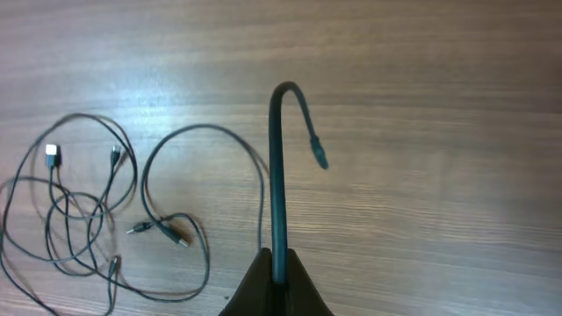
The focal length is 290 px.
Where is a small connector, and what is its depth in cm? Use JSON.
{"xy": [54, 161], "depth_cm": 39.7}
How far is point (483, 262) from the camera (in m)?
0.311
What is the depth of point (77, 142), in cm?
39.2
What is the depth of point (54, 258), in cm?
41.2
